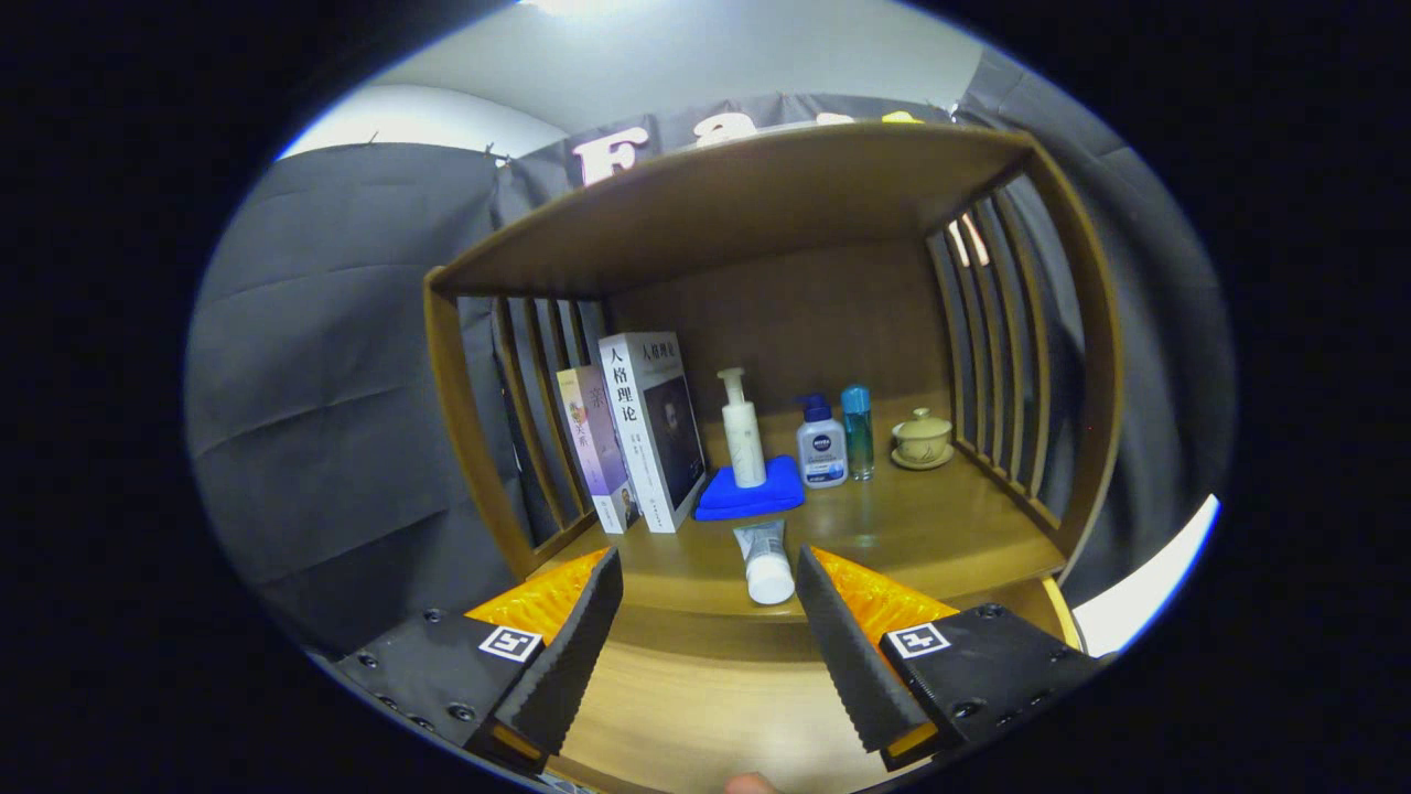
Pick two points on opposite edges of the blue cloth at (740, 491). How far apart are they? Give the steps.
True span: about 12.8 cm
Edges: (700, 500), (799, 479)
Apparent span = sqrt((799 - 700)^2 + (500 - 479)^2) = 101 px
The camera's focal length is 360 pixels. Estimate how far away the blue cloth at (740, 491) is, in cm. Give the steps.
Depth = focal length * true span / apparent span = 360 * 12.8 / 101 = 45.6 cm
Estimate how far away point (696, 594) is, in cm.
27.9
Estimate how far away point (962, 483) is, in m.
0.352
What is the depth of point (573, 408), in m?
0.387
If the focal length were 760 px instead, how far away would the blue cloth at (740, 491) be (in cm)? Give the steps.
Depth = focal length * true span / apparent span = 760 * 12.8 / 101 = 96.3 cm
